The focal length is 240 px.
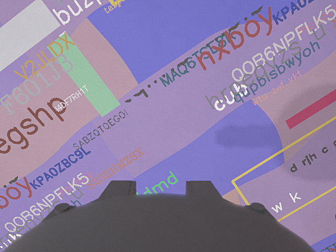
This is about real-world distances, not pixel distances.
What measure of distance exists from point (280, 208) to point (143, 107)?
0.474ft

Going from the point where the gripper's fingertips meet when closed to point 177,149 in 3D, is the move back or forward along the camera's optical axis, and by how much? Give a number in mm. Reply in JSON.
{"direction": "forward", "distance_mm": 77}

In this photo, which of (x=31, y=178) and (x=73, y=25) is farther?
(x=31, y=178)

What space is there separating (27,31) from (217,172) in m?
0.166

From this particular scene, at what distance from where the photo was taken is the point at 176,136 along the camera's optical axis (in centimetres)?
17.9

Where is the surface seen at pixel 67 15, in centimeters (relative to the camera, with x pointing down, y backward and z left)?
(-7.0, -15.2, 6.3)

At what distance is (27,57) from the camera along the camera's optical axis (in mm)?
157

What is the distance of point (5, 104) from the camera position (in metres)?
0.164

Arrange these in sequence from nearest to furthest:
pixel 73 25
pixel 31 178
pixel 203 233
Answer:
1. pixel 203 233
2. pixel 73 25
3. pixel 31 178

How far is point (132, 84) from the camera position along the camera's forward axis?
16.6 cm

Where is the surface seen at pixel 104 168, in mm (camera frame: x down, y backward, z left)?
(33, -182, 49)

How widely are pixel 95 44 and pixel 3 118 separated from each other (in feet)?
0.273

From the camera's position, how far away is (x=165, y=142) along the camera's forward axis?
18.0cm

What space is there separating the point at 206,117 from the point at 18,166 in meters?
0.144

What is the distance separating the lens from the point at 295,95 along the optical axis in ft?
0.578

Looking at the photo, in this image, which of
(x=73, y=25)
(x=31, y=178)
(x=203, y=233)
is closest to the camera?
(x=203, y=233)

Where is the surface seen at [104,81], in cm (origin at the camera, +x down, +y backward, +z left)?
(-3.1, -16.4, 4.4)

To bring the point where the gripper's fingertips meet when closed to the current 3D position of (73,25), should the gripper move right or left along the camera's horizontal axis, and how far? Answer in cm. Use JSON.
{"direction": "left", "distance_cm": 5.7}

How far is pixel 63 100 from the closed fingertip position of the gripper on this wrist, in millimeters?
103

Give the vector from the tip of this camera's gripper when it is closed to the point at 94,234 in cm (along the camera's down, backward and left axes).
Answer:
(-1.6, 7.7, 0.6)

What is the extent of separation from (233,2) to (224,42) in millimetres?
25

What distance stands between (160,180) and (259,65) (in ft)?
0.369

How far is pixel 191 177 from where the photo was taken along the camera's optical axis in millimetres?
189

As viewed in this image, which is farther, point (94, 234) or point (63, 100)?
point (63, 100)

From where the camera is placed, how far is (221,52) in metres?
0.164

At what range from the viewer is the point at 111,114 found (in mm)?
171
